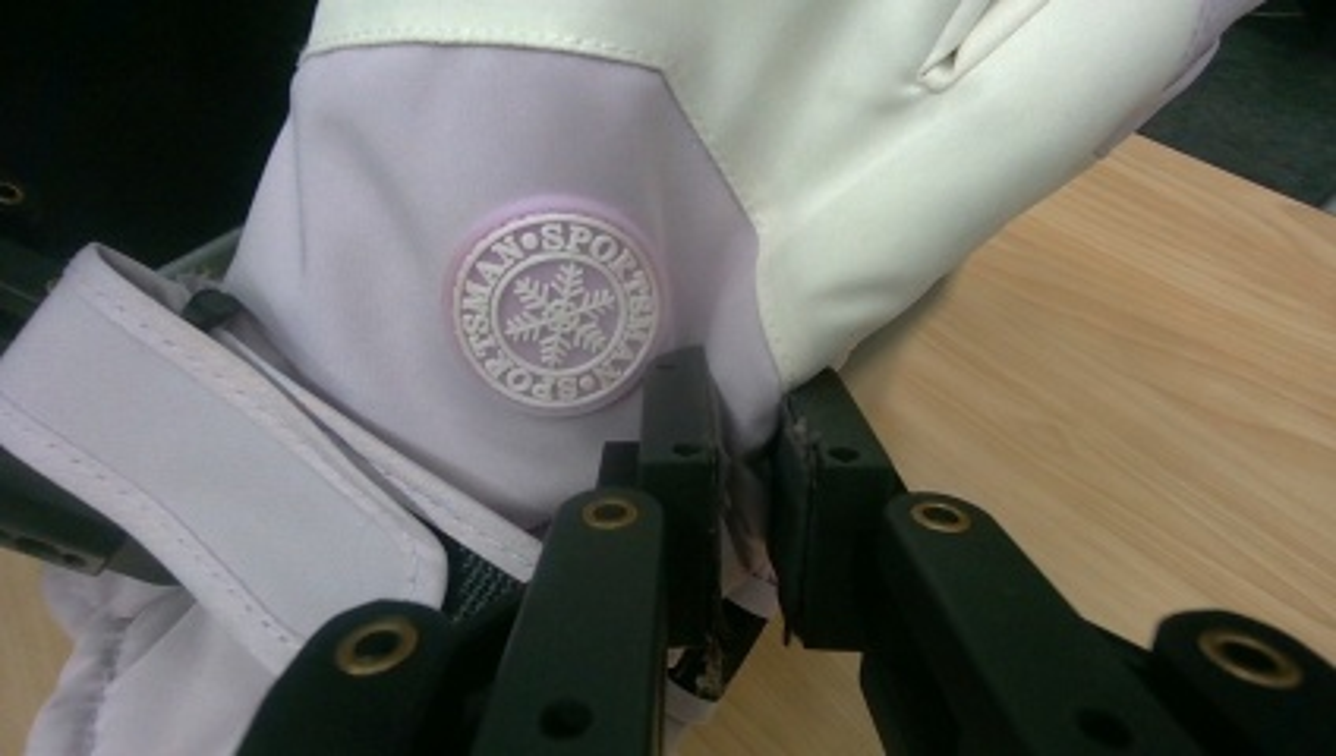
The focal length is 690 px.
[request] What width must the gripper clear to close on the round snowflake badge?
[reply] Approximately 27 millimeters
